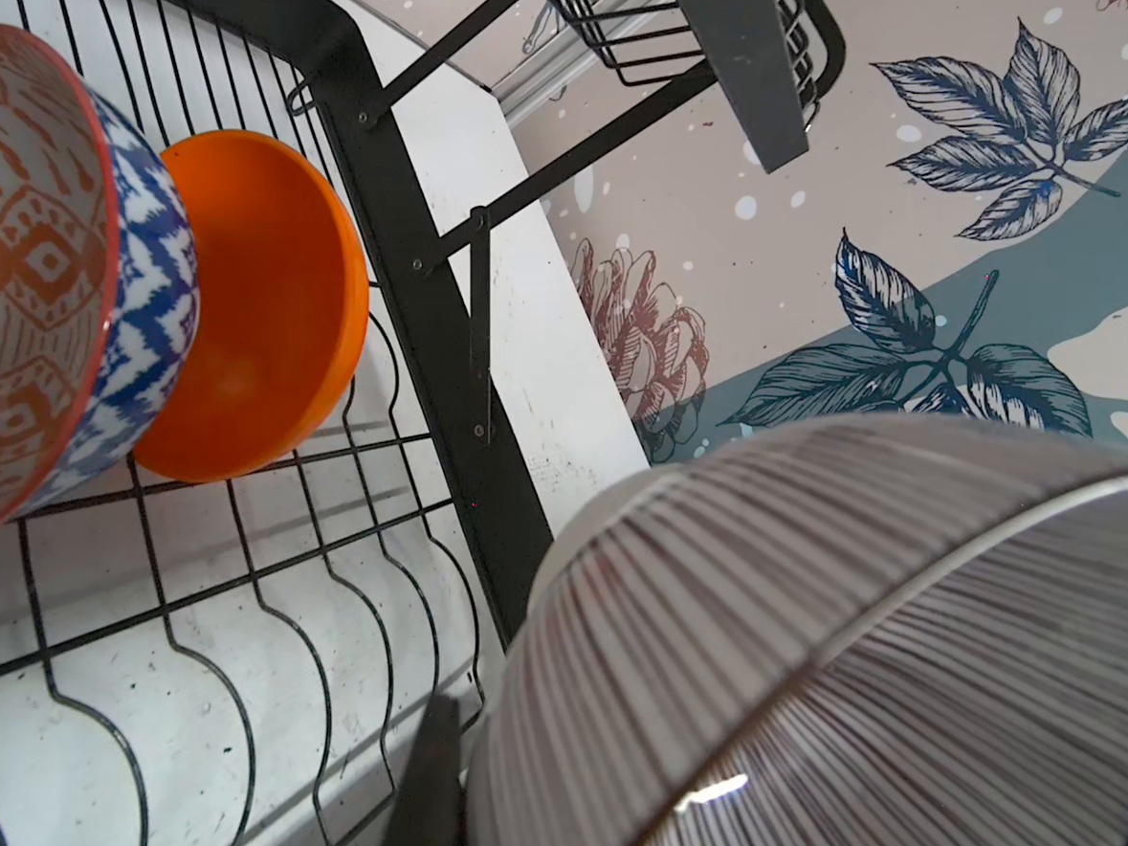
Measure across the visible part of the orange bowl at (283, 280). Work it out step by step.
Real size ≈ 10.4 cm
Edges: (243, 474), (273, 140)
Size in pixels = √((273 − 243)² + (474 − 140)²) = 335 px
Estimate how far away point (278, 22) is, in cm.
38.2
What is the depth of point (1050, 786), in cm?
10.8
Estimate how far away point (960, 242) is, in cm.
60.0
